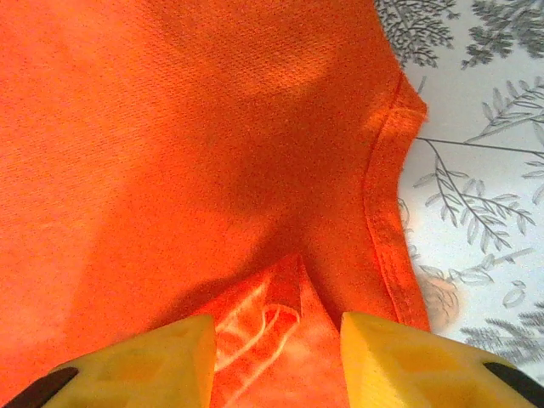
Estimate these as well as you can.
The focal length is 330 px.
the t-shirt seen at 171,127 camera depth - 5.3 inches
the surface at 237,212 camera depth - 5.4 inches
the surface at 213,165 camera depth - 5.3 inches
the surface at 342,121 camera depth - 4.9 inches
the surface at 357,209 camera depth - 5.1 inches
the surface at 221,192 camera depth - 5.4 inches
